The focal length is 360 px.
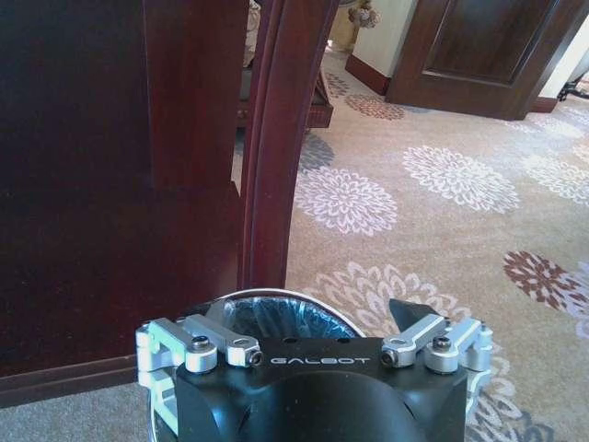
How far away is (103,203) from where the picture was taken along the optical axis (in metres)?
0.737

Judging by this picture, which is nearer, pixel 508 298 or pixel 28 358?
pixel 28 358

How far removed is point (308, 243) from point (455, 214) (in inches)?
20.51

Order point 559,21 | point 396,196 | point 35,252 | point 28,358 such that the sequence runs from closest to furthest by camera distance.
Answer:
point 28,358 < point 35,252 < point 396,196 < point 559,21

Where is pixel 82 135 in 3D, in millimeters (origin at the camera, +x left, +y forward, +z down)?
(396, 680, -167)

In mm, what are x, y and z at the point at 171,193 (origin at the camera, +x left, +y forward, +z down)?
(264, 800, -66)

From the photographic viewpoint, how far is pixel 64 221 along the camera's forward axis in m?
0.682

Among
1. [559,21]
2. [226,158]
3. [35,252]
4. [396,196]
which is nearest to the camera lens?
[35,252]

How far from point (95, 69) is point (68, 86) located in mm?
54

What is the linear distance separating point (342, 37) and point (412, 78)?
2.674 feet

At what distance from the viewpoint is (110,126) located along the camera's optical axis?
0.689 metres

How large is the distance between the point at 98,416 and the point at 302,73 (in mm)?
545

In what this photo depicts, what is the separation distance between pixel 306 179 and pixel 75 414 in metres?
0.796

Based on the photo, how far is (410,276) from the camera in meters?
0.849

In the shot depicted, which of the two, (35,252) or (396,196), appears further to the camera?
(396,196)

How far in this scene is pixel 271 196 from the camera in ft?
1.552

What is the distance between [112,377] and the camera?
0.538 metres

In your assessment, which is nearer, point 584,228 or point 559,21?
point 584,228

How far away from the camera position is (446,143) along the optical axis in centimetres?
152.5

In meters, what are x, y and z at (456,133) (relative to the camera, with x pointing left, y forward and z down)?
(-0.756, 1.632, -0.408)

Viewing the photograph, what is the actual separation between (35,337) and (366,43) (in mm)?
2006

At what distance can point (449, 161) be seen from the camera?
54.64 inches

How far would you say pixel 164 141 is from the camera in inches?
29.27
